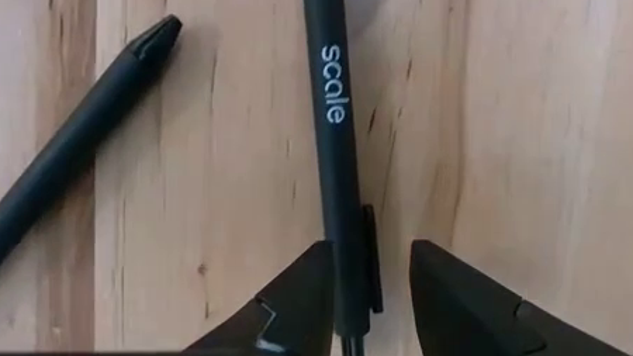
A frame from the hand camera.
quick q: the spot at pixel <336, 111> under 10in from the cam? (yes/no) yes
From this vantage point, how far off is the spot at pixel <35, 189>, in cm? 12.2cm
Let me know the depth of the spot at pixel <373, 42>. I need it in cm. 11.5cm
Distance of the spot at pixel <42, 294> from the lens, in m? 0.131m
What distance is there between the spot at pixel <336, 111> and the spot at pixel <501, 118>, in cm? 4.3cm
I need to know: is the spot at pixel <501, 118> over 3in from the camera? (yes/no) yes
